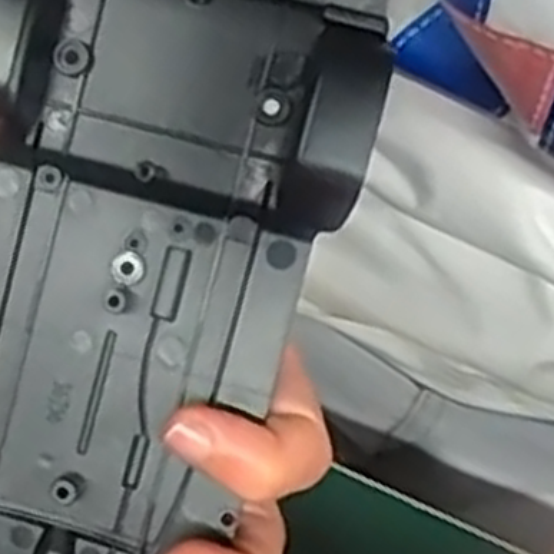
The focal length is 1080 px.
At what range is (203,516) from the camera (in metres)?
0.22

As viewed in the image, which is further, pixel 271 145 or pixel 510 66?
pixel 510 66

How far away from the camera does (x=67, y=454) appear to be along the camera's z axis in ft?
0.71

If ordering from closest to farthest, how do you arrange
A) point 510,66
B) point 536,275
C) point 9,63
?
point 9,63, point 510,66, point 536,275

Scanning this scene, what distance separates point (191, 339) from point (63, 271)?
0.03 m

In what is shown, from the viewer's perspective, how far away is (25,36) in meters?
0.20

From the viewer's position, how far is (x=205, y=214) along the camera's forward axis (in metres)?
0.21

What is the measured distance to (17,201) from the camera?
21.5 centimetres

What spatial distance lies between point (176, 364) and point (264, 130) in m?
0.05

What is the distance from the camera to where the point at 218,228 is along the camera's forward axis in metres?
0.21

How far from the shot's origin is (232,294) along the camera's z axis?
215mm

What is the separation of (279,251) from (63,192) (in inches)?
1.76

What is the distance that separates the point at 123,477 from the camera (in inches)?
8.51

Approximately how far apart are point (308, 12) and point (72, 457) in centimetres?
9.9

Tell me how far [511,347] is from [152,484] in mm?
224

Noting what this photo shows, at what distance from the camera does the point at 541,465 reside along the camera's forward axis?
44.4 centimetres

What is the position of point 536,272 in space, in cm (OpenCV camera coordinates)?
(9.3, -0.1, 39.9)

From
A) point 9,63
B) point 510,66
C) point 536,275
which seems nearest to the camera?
point 9,63

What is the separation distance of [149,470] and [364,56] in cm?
9.0

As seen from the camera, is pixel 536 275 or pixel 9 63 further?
pixel 536 275

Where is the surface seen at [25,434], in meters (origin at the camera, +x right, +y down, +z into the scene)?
(-0.051, 0.032, 0.217)

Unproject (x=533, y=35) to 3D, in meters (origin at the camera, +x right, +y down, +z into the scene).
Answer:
(0.067, -0.064, 0.292)

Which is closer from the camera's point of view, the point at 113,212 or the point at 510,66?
the point at 113,212
